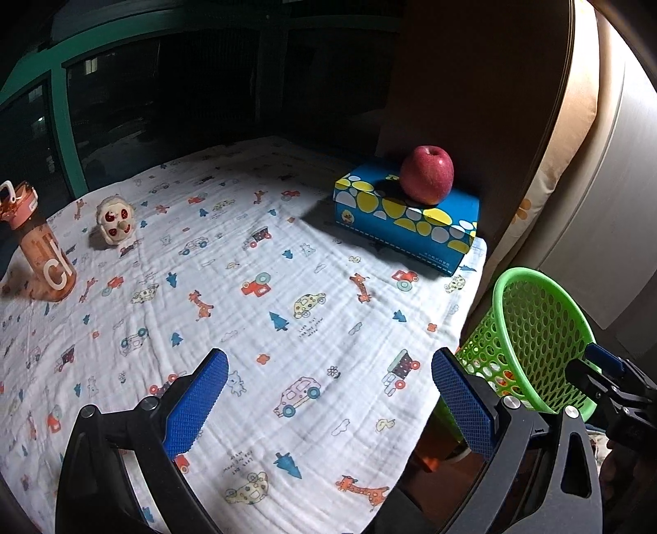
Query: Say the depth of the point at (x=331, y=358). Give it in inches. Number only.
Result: 10.4
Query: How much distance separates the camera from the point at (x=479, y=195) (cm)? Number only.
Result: 38.6
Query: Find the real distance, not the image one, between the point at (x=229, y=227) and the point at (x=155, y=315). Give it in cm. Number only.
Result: 19.6
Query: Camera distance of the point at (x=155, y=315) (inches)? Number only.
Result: 10.6
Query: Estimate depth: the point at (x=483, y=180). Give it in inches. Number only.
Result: 14.4
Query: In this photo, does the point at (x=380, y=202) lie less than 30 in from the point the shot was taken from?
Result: Yes
